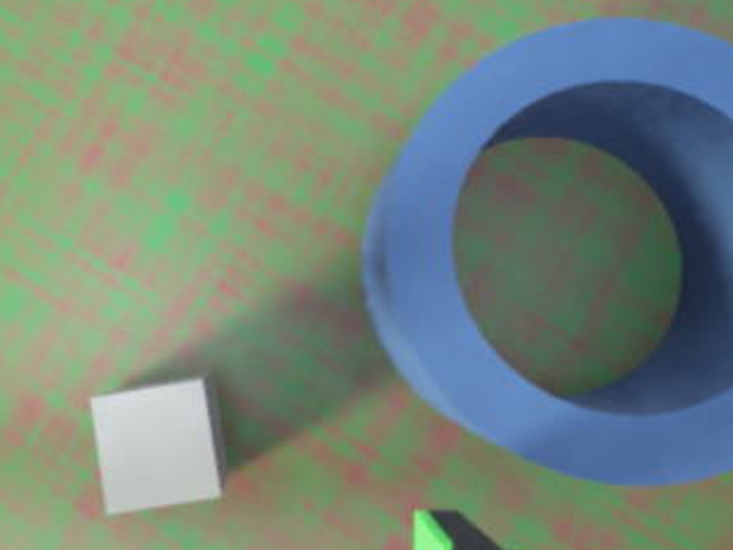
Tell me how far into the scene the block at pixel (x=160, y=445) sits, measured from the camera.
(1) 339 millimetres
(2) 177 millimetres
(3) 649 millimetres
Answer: 2
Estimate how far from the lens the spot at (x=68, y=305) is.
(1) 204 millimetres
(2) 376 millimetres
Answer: 1
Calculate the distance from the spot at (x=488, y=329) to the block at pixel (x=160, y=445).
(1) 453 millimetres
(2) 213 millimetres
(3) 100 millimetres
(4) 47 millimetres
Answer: 3
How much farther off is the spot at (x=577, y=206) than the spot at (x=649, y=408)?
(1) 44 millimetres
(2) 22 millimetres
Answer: 1
